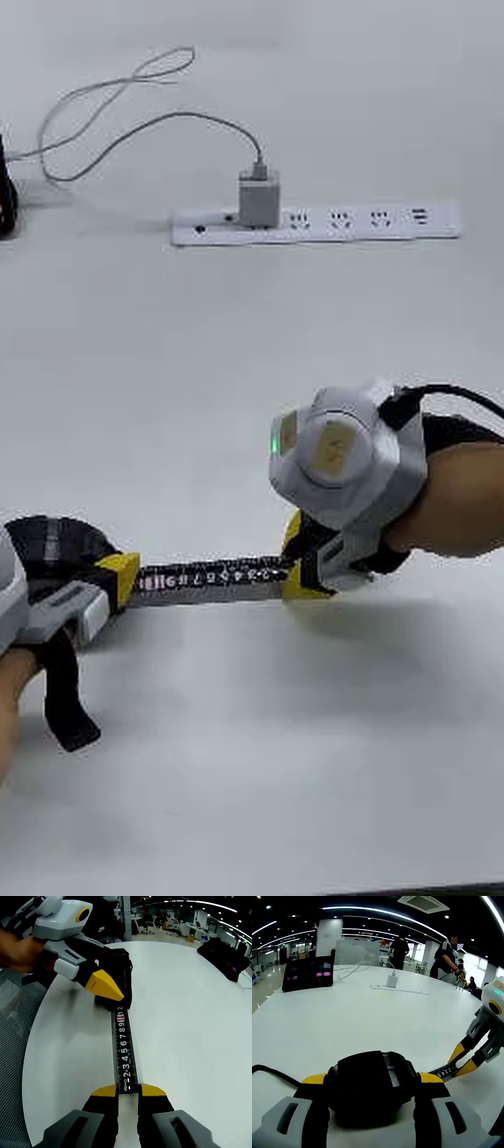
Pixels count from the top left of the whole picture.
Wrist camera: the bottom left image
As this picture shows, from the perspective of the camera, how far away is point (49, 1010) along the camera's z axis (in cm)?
21.3

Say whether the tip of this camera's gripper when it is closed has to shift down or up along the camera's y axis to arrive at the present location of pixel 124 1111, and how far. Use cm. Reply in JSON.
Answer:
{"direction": "down", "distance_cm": 3.9}

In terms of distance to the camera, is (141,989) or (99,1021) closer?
(99,1021)

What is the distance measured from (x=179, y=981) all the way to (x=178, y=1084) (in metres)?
0.210

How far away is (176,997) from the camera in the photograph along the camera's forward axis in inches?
7.65

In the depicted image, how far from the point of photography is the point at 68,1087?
4.89 inches

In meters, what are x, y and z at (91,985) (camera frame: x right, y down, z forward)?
(-0.045, -0.048, 0.136)

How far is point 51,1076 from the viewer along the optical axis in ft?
0.433

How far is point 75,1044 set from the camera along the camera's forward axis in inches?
6.33

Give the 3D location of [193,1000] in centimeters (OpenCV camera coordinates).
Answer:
(13.1, -4.5, 18.7)

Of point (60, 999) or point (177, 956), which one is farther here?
point (177, 956)

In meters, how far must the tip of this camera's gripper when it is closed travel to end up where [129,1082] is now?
0.020

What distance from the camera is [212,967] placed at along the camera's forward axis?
27.0 cm

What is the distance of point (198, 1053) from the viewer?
132mm

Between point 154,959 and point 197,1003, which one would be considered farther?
point 154,959

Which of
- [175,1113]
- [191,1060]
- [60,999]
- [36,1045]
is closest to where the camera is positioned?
[175,1113]

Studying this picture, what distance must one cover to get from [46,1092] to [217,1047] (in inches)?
11.27

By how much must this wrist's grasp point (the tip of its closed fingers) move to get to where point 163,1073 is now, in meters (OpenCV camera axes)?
(0.040, -0.005, 0.004)

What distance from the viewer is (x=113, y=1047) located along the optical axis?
14.6 cm

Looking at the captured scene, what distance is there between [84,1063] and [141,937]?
10.776ft

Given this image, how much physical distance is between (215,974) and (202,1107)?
35.6cm

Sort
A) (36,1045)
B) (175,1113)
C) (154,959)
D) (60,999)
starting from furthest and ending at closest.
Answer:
1. (154,959)
2. (60,999)
3. (36,1045)
4. (175,1113)

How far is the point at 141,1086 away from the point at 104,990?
0.121 m

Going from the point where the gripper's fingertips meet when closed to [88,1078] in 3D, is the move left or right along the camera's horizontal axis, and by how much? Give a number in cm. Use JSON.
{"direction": "left", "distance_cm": 5.8}

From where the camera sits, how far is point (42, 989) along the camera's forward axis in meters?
0.255

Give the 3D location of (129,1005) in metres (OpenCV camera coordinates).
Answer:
(0.006, -0.028, 0.181)

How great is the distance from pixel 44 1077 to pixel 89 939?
10.87 inches
